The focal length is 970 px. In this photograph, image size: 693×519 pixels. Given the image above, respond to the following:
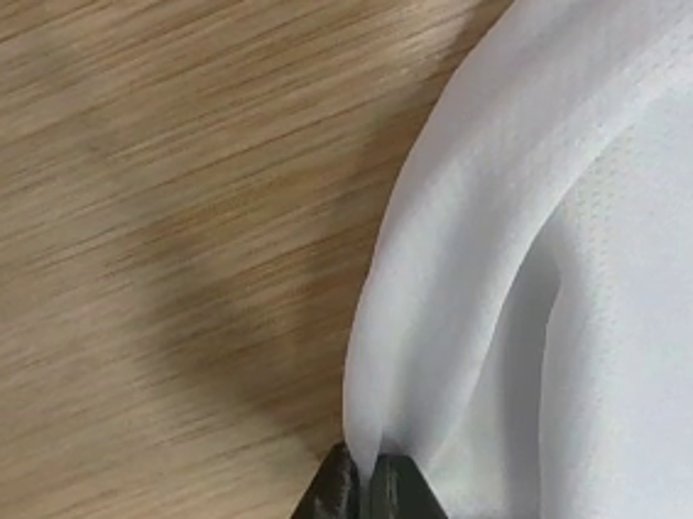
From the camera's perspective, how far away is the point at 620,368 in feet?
0.464

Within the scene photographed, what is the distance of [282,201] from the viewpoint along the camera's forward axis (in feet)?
0.431

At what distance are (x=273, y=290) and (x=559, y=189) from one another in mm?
42

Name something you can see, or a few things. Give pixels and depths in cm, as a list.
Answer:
- white cloth (451, 246): 13.1 cm

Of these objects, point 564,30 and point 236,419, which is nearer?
point 564,30

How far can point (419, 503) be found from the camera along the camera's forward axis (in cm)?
11.5

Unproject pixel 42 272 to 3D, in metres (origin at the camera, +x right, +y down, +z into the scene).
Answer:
(-0.041, 0.002, 0.133)

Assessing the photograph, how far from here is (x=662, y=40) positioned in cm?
11.9

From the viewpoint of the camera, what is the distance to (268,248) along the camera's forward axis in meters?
0.134

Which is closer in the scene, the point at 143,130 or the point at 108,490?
the point at 143,130

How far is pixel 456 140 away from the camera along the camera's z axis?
4.94 inches

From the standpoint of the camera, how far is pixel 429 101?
12.7cm

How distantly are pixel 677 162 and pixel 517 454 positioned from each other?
5.1 cm

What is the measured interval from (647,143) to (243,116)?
53 millimetres

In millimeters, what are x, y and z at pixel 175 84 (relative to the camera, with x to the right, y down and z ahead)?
(-21, -22, 124)

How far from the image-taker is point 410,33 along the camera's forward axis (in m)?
0.123

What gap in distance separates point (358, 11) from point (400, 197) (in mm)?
24
